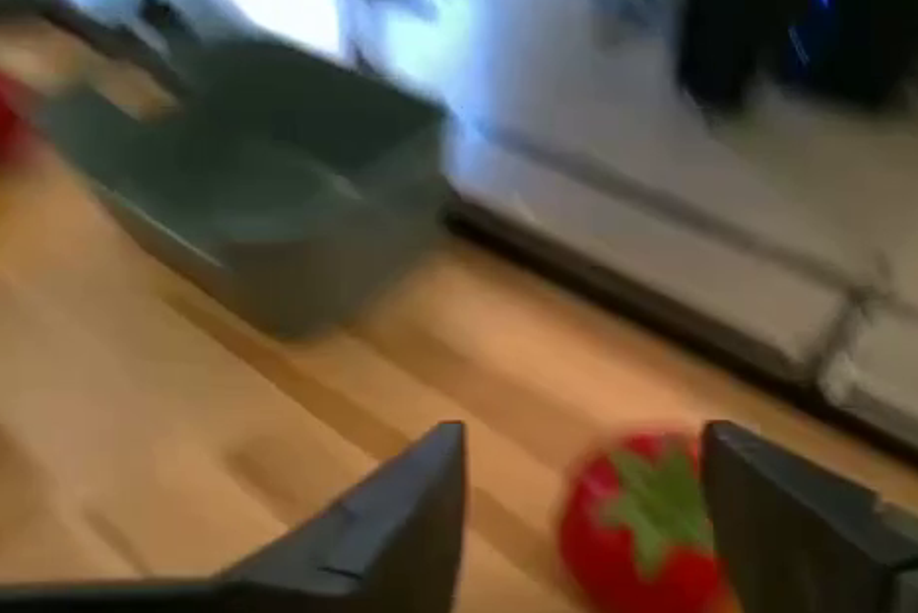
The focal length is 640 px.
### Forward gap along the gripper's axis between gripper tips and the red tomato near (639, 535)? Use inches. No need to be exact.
3 in.

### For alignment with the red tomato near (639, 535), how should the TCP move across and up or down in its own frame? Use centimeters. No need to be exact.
2 cm to the right, then 7 cm down.

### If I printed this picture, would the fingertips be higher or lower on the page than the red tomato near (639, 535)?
Higher.

